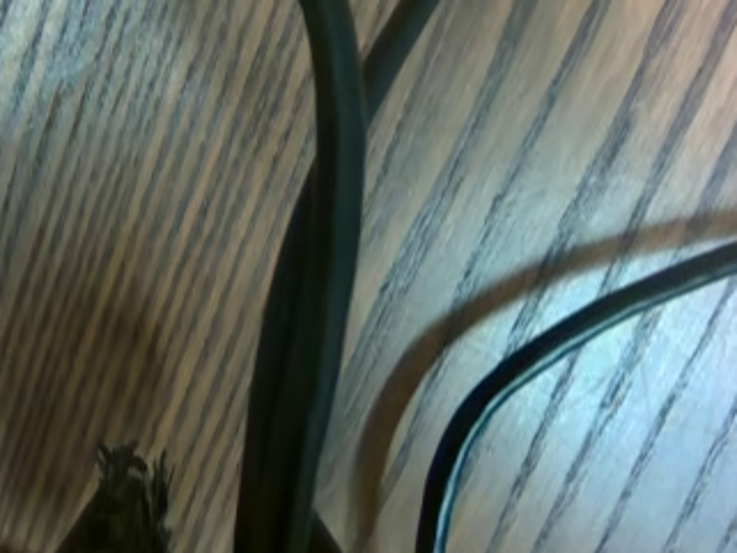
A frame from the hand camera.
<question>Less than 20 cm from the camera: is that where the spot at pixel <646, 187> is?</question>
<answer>Yes</answer>
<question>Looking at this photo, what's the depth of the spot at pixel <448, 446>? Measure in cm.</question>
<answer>About 13 cm</answer>
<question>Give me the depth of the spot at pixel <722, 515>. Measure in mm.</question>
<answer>About 149 mm</answer>
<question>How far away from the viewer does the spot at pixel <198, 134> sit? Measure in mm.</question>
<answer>About 110 mm</answer>
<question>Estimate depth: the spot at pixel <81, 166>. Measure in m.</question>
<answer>About 0.11 m</answer>
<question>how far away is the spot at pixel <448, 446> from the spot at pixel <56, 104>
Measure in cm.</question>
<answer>About 9 cm</answer>
